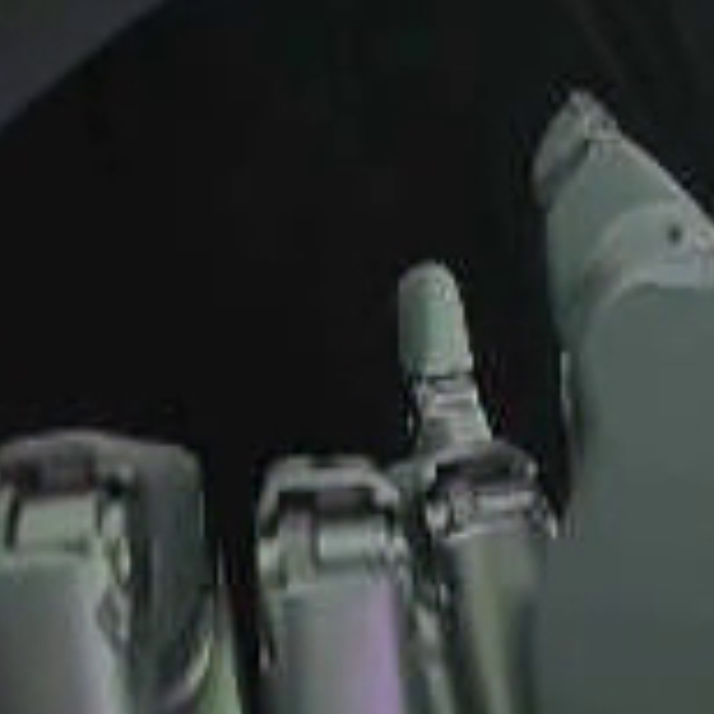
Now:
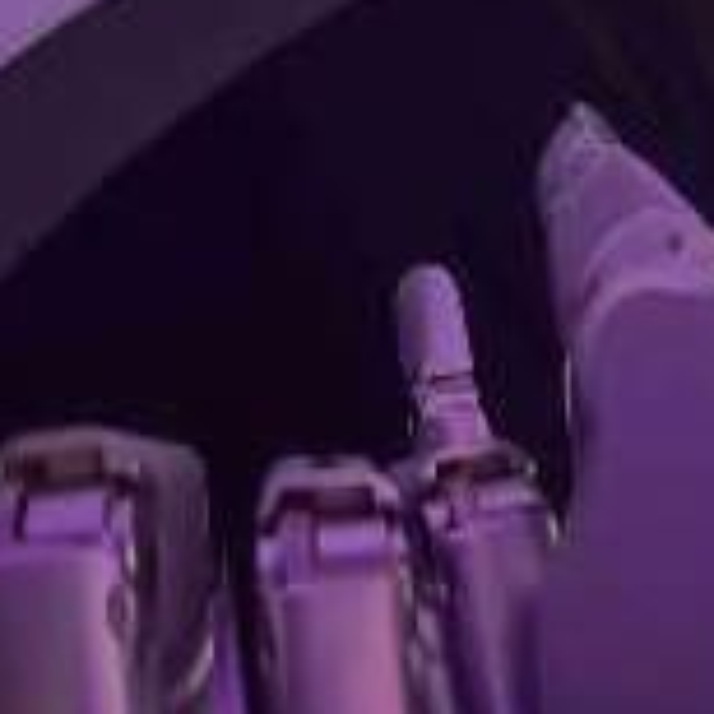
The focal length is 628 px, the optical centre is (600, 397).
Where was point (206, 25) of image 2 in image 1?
out of view
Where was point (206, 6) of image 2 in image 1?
out of view
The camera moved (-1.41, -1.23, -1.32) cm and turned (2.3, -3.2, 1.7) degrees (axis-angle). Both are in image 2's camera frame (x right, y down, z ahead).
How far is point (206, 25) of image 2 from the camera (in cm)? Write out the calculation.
Same point in image 1: out of view, so can't triangulate
Depth by eye ≈ 23.1 cm
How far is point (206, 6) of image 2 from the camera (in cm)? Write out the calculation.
Same point in image 1: out of view, so can't triangulate
Depth by eye ≈ 22.4 cm
